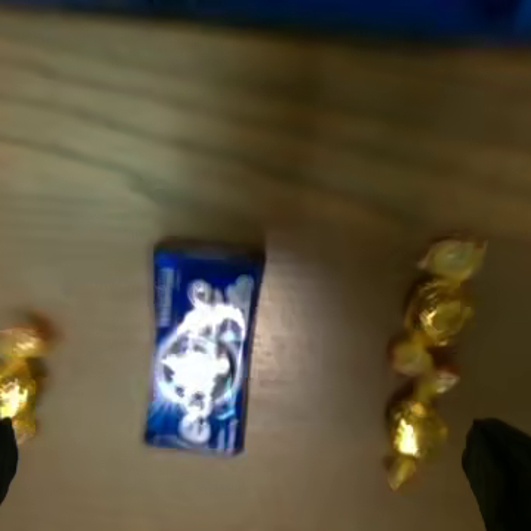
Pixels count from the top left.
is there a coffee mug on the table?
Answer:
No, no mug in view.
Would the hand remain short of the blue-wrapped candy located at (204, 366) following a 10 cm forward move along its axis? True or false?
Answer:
false
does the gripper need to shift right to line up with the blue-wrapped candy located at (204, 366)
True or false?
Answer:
false
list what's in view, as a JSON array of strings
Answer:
["blue rectangular packet", "gold-wrapped candies", "wooden tabletop", "black gripper fingertips", "blue strip at top edge"]
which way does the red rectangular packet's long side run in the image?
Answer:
It's blue, not red; its long side runs roughly vertically.
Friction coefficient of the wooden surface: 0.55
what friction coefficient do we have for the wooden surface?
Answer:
0.55
